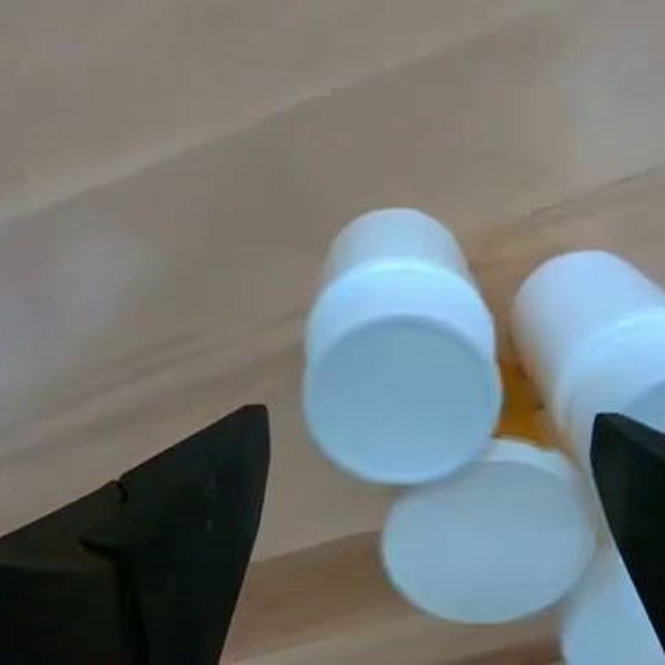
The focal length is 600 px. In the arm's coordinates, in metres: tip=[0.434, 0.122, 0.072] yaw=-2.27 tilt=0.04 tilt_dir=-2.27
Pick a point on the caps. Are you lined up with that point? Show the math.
Caps: pixel (401, 377)
Where the gripper would land: (442, 442)
Gap right in the image ≈ -0.007 m
Gap up in the image ≈ 0.013 m
Image right, in the arm's axes = (cos(yaw), sin(yaw)) = (cos(-2.27), sin(-2.27)) = (-0.644, -0.765)
Image up, in the arm's axes = (-sin(yaw), cos(yaw)) = (0.765, -0.644)
Move = gap right × image right + gap up × image up = -0.007 × (-0.644, -0.765) + 0.013 × (0.765, -0.644) = (0.014, -0.003) m
New position = tip + move = (0.434, 0.122) + (0.014, -0.003) = (0.448, 0.119) m
Distance to move = √(0.014² + (-0.003)²) = 0.014 m
Lined up (within 0.02 m)? 0.014 < 0.02, so yes
